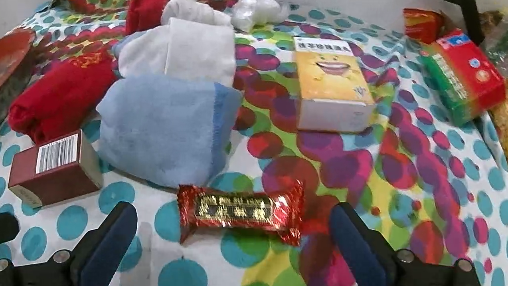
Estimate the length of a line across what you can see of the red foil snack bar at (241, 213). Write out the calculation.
Actual span ~ 6.2 cm
Endpoints: (178, 213), (304, 213)
Span in the image = 304 - 178 = 126 px
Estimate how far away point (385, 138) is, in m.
0.162
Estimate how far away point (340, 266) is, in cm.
10.3
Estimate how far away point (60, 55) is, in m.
0.260
